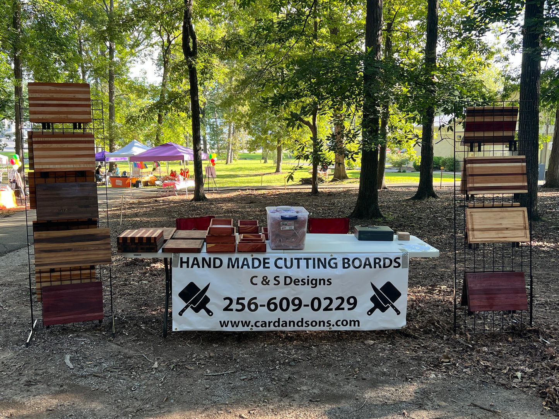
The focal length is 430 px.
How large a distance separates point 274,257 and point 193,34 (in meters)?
13.3

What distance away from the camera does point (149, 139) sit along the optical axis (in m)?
29.9

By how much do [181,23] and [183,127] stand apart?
11848mm

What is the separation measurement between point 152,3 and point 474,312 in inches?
589

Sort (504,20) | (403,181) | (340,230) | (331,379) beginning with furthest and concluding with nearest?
(403,181)
(504,20)
(340,230)
(331,379)

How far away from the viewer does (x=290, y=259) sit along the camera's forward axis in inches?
178

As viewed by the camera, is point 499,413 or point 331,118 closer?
point 499,413

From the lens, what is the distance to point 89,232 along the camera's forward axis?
15.0 feet

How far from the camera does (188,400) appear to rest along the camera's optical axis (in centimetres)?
350

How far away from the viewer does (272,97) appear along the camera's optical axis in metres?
9.36

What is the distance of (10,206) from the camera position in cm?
1623

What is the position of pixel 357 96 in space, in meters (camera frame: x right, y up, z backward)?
(1.59, 2.32, -8.80)

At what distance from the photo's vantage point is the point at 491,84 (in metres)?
43.0

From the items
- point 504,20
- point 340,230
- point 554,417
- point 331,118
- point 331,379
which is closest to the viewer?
point 554,417

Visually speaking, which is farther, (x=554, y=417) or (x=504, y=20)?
(x=504, y=20)

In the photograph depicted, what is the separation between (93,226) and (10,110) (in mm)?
24598

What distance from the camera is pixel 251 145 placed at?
23625mm

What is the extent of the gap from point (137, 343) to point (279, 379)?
1.67m

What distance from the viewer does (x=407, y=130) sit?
15.4 meters

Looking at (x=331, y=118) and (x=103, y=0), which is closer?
(x=331, y=118)

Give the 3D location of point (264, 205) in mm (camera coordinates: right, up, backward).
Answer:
(-534, 144, -15211)

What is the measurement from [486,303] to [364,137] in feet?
17.1

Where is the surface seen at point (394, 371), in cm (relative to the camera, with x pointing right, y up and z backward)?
(106, -149, -394)
